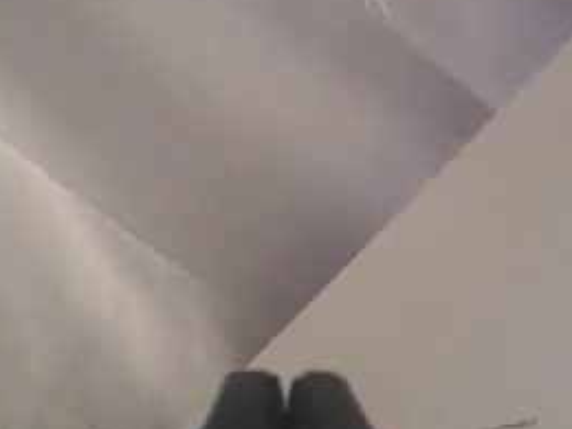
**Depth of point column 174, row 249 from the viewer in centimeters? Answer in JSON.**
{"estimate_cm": 80.1}

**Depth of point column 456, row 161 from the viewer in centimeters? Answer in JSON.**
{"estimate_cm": 71.3}

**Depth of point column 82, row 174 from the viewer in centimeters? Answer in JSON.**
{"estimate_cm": 77.5}

